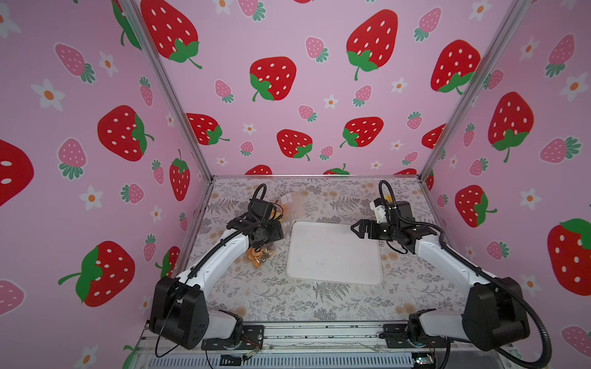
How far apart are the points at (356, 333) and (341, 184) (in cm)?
69.9
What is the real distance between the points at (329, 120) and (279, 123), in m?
0.231
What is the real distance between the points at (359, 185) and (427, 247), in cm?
66.8
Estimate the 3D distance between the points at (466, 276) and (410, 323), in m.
0.297
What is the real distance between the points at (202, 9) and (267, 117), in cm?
41.1
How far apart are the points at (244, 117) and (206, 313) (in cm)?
81.5
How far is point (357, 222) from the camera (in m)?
0.809
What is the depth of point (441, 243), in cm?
56.9
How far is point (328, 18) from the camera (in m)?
0.739
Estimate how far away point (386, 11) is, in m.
0.724
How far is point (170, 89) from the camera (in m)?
0.879
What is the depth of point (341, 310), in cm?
81.4
